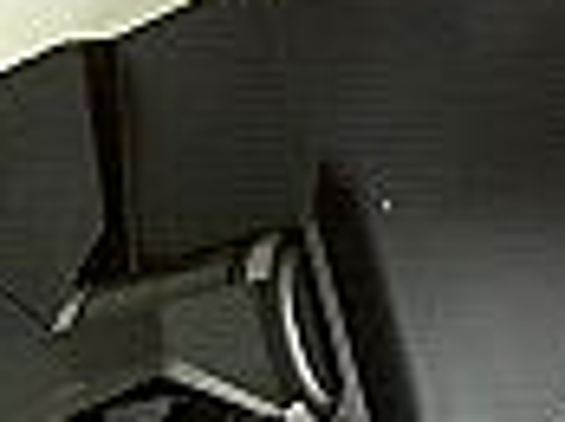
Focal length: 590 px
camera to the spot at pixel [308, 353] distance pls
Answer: about 34.5 cm
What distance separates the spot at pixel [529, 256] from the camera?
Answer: about 37.2 cm
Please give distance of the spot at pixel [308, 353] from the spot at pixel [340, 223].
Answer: about 10.3 cm
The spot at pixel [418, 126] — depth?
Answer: about 40.4 cm
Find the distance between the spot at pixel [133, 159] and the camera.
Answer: about 54.4 cm
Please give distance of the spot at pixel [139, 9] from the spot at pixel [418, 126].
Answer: about 56.7 cm
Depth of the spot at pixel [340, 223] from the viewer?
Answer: about 41.2 cm
